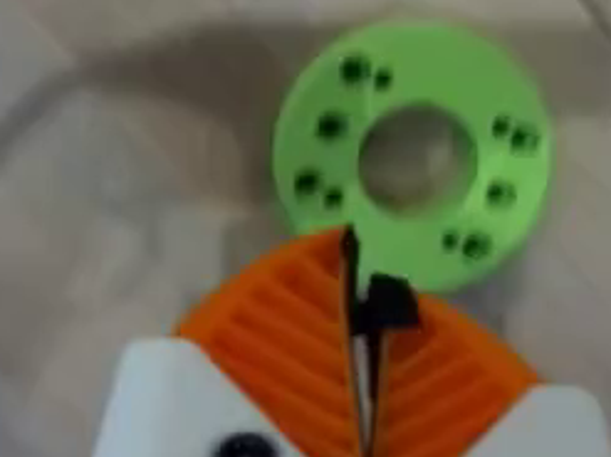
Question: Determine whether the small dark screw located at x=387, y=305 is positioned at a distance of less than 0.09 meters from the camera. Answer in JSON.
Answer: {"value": false}

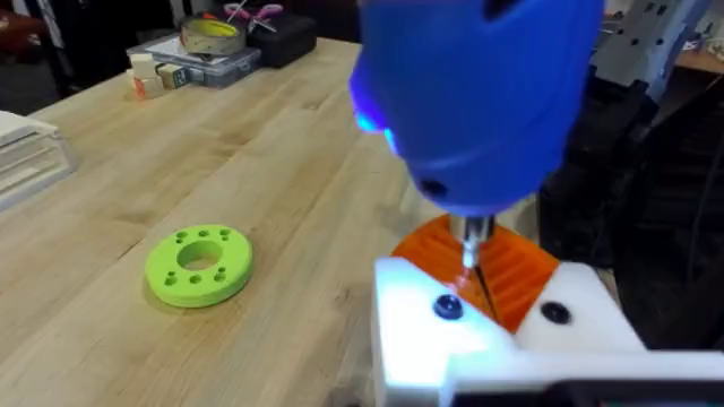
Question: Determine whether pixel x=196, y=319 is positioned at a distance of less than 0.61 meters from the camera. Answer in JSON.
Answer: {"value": true}

